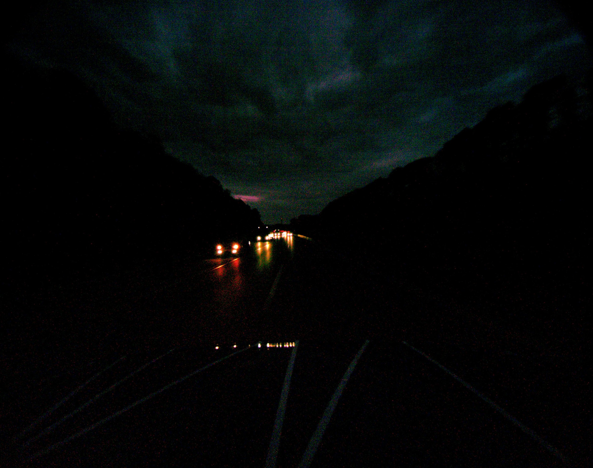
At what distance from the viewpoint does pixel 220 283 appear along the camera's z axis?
7.43 meters

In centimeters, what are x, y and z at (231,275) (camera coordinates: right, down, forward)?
(-279, 165, 874)

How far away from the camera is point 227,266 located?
11.6 meters

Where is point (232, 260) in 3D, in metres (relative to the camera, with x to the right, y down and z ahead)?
(-4.40, 1.63, 14.12)

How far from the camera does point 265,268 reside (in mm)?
10177

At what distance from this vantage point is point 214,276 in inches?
342

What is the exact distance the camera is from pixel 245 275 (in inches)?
335

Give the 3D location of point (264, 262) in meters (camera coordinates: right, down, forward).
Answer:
(-1.99, 1.55, 12.51)

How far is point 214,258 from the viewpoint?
1590cm

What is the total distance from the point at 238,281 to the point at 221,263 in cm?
577

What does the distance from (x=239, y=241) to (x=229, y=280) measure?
1056cm

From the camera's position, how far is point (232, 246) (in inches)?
630

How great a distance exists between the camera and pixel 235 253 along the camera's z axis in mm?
15875

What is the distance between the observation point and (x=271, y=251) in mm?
19421
